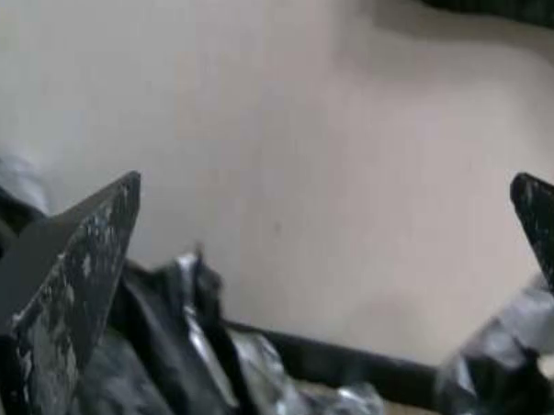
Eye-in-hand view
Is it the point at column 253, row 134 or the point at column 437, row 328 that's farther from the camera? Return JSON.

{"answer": "point at column 437, row 328"}

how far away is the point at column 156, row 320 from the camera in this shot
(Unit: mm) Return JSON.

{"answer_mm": 395}

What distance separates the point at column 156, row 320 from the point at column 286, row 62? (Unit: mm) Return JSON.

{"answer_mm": 216}

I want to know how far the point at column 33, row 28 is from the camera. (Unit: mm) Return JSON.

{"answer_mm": 443}

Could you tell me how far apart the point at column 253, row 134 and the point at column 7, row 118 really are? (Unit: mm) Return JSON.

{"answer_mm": 266}

